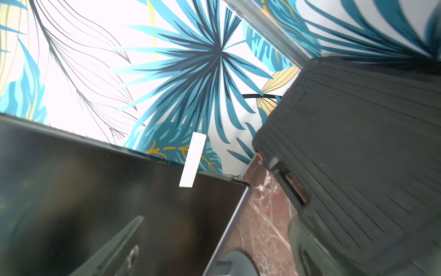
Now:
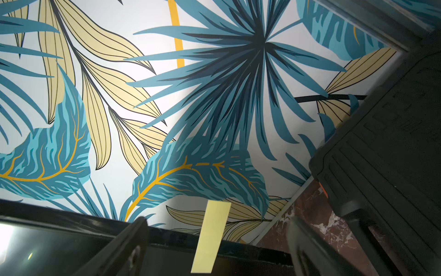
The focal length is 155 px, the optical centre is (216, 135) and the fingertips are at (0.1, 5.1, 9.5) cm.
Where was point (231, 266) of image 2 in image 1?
[205, 183]
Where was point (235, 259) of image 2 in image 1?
[207, 177]
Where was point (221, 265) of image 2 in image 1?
[199, 182]
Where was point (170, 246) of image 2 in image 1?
[168, 166]
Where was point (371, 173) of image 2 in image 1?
[284, 138]
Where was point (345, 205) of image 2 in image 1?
[271, 160]
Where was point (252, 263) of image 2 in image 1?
[219, 180]
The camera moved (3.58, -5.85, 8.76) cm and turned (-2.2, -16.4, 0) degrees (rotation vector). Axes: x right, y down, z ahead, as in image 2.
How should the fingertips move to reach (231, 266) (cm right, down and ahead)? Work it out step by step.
Same point in image 1: (205, 183)
Lens distortion: small
With the camera's turn undone = (205, 183) rotated by (2.2, 16.4, 0) degrees = (250, 177)
Parallax in y = 177 - 266 = -89 px
Pixels from centre = 177 - 135 = 42 px
Depth = (focal length × move down - pixels from centre × move ahead) / parallax = (155 × (-5.85) - 42 × 8.76) / (-89) = (-906.75 - 367.92) / (-89) = -1274.67 / (-89) = 14.3 cm
Right of the camera ≈ 1.4 cm
Down from the camera ≈ 11.2 cm
From the fingertips = (right, down, depth) - fingertips = (1.4, 11.2, 14.3) - (0.1, 5.1, 9.5) = (1.3, 6.1, 4.8) cm
Is that point where the fingertips would close? no
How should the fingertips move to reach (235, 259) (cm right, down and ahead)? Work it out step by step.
Same point in image 1: (207, 177)
Lens distortion: small
With the camera's turn undone = (207, 177) rotated by (2.2, 16.4, 0) degrees = (252, 172)
Parallax in y = 172 - 259 = -87 px
Pixels from centre = 172 - 135 = 37 px
Depth = (focal length × move down - pixels from centre × move ahead) / parallax = (155 × (-5.85) - 37 × 8.76) / (-87) = (-906.75 - 324.12) / (-87) = -1230.87 / (-87) = 14.1 cm
Right of the camera ≈ 1.7 cm
Down from the camera ≈ 10.5 cm
From the fingertips = (right, down, depth) - fingertips = (1.7, 10.5, 14.1) - (0.1, 5.1, 9.5) = (1.6, 5.4, 4.6) cm
Is that point where the fingertips would close? no
